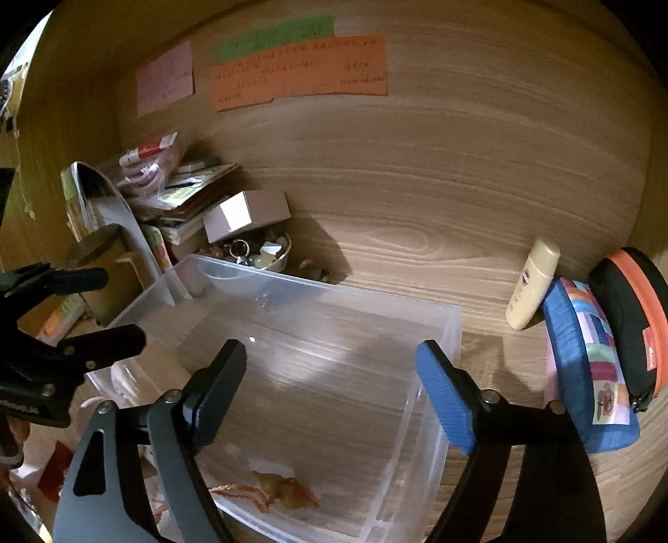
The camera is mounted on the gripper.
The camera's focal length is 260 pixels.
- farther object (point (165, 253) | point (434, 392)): point (165, 253)
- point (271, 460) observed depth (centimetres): 15
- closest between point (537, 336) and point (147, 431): point (147, 431)
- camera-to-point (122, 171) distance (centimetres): 23
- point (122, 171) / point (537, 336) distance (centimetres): 55
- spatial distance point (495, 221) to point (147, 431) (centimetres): 30
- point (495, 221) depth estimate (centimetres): 22
